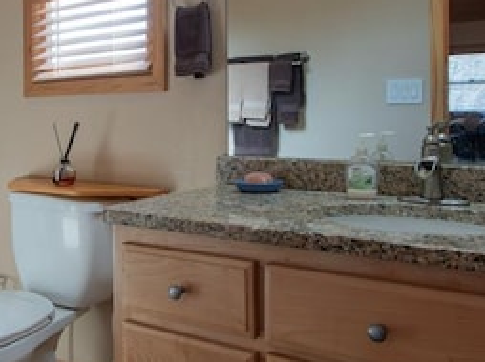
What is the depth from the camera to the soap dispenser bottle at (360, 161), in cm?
143.6
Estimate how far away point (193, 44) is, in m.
1.688
